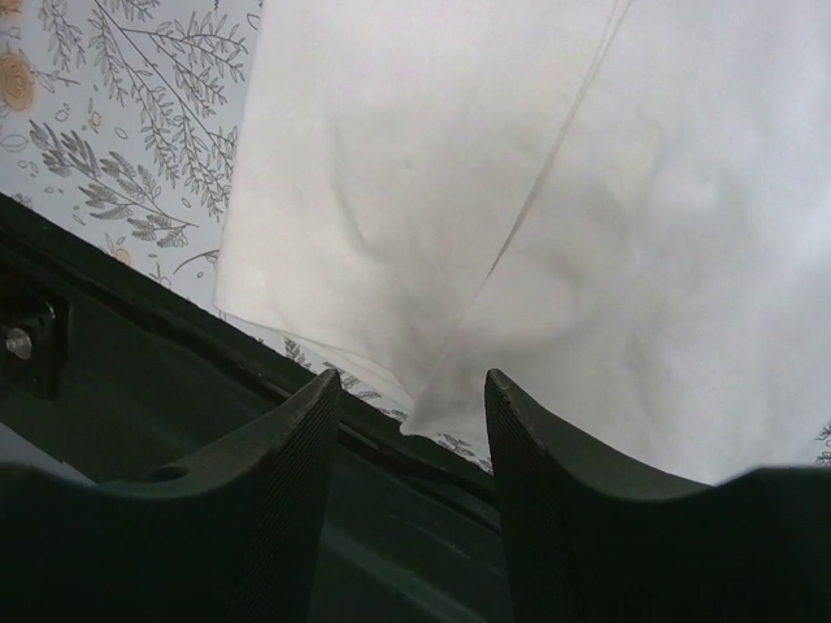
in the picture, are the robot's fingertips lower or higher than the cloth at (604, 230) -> In the picture, the robot's fingertips appear lower than the cloth at (604, 230).
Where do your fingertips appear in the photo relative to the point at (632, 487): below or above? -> The fingertips appear above the point at (632, 487) in the photo.
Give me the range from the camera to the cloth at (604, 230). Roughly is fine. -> 17 centimeters.
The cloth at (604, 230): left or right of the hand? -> I'm going with right.
